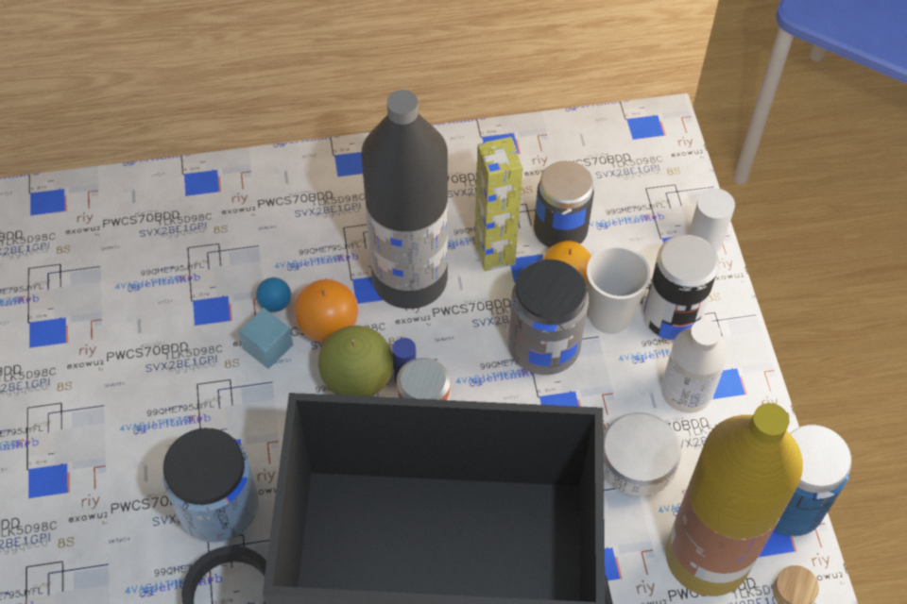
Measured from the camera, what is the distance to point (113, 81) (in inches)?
59.06

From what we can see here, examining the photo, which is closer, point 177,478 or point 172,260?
point 177,478

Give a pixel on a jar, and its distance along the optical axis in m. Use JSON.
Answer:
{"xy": [816, 479], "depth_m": 1.270}

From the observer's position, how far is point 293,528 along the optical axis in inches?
50.45

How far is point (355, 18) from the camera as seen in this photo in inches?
58.15

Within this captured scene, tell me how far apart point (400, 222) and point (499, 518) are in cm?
32.5

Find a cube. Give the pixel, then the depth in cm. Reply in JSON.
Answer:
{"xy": [265, 338], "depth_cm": 144.6}

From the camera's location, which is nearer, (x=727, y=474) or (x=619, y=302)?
(x=727, y=474)

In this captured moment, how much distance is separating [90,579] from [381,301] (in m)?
0.439

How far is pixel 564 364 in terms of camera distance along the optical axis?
1.453m

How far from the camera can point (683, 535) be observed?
1272 mm

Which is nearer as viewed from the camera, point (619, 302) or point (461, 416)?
point (461, 416)

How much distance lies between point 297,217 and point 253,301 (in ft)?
0.412

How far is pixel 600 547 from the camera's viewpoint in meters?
1.184

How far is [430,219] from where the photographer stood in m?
1.377

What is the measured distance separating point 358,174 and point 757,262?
1.152 metres

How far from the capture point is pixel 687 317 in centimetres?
144.6

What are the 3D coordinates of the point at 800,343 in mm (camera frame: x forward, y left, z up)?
(2436, -639, -76)

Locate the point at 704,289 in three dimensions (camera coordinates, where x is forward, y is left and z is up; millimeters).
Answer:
(1404, -266, 14)
